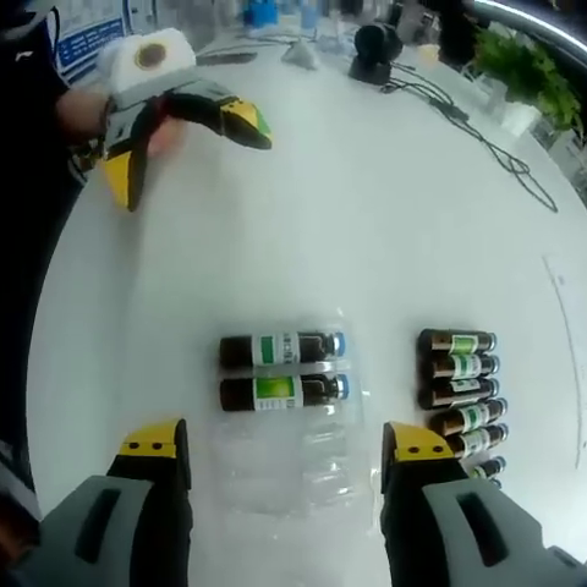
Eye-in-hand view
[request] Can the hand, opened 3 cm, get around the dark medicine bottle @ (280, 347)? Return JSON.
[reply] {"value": true}
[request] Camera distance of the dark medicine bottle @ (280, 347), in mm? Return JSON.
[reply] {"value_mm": 139}
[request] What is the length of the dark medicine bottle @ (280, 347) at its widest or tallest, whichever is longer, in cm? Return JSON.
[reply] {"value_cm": 7.2}
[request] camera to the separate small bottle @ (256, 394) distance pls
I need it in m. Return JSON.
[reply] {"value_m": 0.130}
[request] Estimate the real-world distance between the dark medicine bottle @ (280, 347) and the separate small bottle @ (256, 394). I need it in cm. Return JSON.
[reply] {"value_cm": 2.9}
